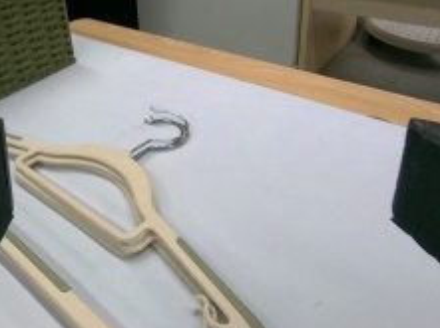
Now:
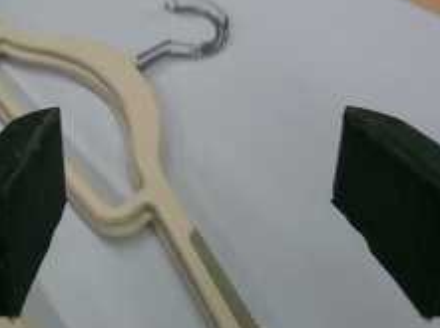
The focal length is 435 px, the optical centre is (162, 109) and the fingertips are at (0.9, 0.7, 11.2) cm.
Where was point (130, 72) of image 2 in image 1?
[127, 160]
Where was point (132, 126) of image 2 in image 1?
[132, 190]
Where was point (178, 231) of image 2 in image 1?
[169, 240]
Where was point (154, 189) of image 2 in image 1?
[151, 220]
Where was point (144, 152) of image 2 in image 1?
[142, 201]
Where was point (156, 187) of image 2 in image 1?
[152, 219]
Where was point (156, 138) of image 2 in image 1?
[149, 193]
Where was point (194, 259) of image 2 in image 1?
[180, 253]
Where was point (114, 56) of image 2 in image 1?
[114, 152]
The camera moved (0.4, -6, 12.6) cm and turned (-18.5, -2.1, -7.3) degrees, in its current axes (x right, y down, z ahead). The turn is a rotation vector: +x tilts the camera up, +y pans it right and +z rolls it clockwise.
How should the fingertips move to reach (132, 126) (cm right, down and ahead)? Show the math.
Same point in image 1: (132, 190)
Lens distortion: small
Without the rotation = (132, 190) rotated by (18.5, 2.1, 7.3) degrees = (147, 45)
Disparity in y = 45 − 126 = -81 px
Pixels from centre = 45 − 109 = -64 px
Depth = (focal length × move down − pixels from centre × move ahead) ÷ disparity = (435 × (-6) − (-64) × 12.6) ÷ (-81) = (-2610 − (-806.4)) ÷ (-81) = -1803.6 ÷ (-81) = 22.3 cm
Right of the camera = (x − centre x) × depth ÷ focal length = (132 − 162) × 22.3 ÷ 435 = -1.5 cm
Down from the camera = (y − centre y) × depth ÷ focal length = (126 − 109) × 22.3 ÷ 435 = 0.9 cm
From the fingertips = (right, down, depth) − fingertips = (-1.5, 0.9, 22.3) − (0.9, 0.7, 11.2) = (-2.4, 0.2, 11.1) cm
Between the fingers? no
